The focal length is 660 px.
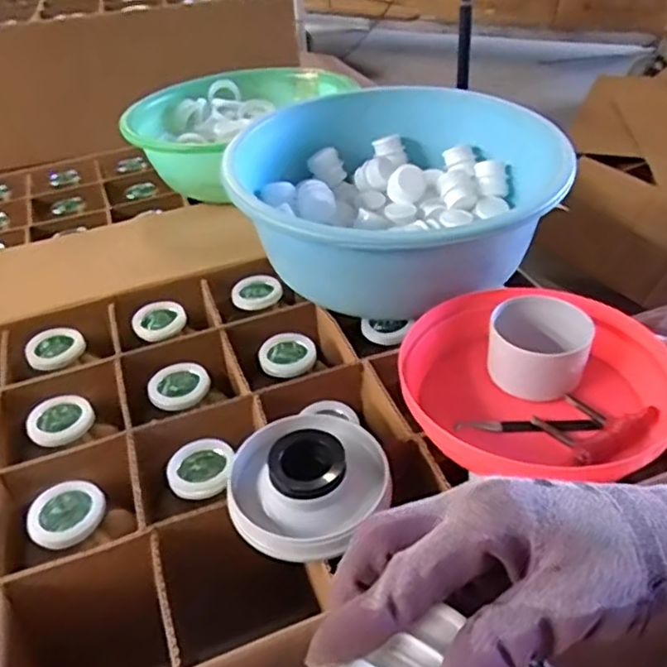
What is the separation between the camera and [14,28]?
46.69 inches

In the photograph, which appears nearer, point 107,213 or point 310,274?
point 310,274

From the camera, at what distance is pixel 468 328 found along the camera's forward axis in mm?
630

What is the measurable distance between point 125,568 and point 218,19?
1129mm

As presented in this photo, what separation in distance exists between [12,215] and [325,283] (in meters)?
0.62

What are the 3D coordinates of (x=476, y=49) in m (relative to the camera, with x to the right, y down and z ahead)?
(0.582, -1.158, 2.685)

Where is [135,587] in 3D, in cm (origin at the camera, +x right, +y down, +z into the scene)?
(-15.7, 20.1, 52.1)

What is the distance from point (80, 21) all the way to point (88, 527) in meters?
1.06

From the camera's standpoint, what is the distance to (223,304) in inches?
30.54

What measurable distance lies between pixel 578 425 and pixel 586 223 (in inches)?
40.43

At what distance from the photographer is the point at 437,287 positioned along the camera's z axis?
0.67 meters

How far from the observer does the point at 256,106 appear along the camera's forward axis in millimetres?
1110

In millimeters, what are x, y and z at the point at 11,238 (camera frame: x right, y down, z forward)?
(-470, -138, 964)

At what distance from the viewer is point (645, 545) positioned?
23.7 centimetres

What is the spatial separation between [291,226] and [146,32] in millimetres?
889

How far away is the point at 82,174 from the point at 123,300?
491 millimetres

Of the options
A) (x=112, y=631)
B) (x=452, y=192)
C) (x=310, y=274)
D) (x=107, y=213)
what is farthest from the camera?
(x=107, y=213)

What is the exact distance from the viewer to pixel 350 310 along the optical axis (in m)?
0.70

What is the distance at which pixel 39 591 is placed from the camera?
496 millimetres

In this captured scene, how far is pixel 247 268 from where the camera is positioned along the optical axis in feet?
2.53

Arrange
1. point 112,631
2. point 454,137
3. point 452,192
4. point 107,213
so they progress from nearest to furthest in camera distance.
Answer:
point 112,631, point 452,192, point 454,137, point 107,213

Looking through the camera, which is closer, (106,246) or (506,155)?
(506,155)

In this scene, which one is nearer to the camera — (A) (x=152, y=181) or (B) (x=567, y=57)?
(A) (x=152, y=181)
